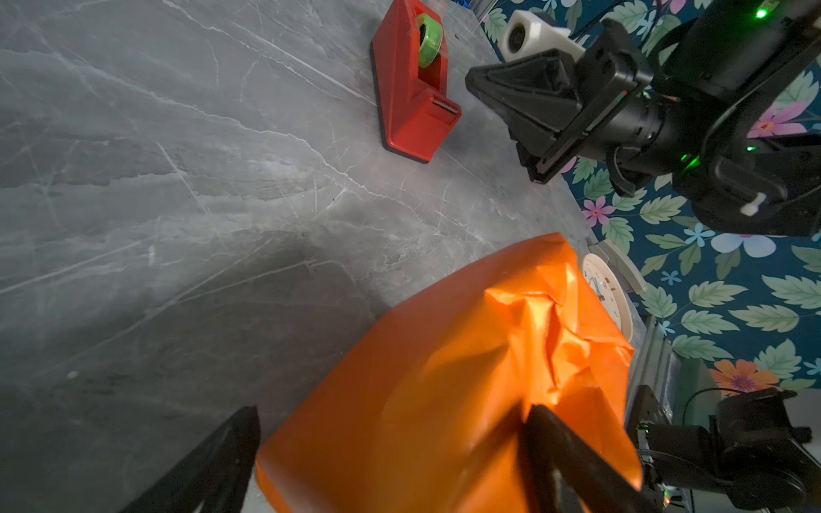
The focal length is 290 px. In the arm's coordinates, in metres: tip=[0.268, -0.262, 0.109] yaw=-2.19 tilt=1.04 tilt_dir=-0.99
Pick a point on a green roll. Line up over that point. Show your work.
Green roll: pixel (431, 33)
Where the gripper would land: (391, 426)
Error right in the image: about 0.063 m
Error up in the image: about 0.322 m
Image right, in the arm's axes = (cos(yaw), sin(yaw)) = (cos(-2.19), sin(-2.19)) = (-0.580, -0.814)
Image up, in the arm's axes = (-sin(yaw), cos(yaw)) = (0.814, -0.580)
Move = error right * image right + error up * image up = 0.063 * (-0.580, -0.814) + 0.322 * (0.814, -0.580) = (0.226, -0.238) m
Target = tip + move = (0.268, -0.262) + (0.226, -0.238) = (0.494, -0.500) m
Length of the move = sqrt(0.226^2 + (-0.238)^2) = 0.328 m
Lined up already (within 0.02 m)? 0.328 >= 0.02, so no
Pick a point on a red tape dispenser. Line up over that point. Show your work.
Red tape dispenser: pixel (420, 116)
Where the gripper would land: (391, 426)
Error right in the image: about 0.064 m
Error up in the image: about 0.240 m
Image right, in the arm's axes = (cos(yaw), sin(yaw)) = (cos(-2.19), sin(-2.19)) = (-0.580, -0.814)
Image up, in the arm's axes = (-sin(yaw), cos(yaw)) = (0.814, -0.580)
Move = error right * image right + error up * image up = 0.064 * (-0.580, -0.814) + 0.240 * (0.814, -0.580) = (0.158, -0.191) m
Target = tip + move = (0.268, -0.262) + (0.158, -0.191) = (0.426, -0.453) m
Length of the move = sqrt(0.158^2 + (-0.191)^2) = 0.248 m
Lined up already (within 0.02 m)? 0.248 >= 0.02, so no
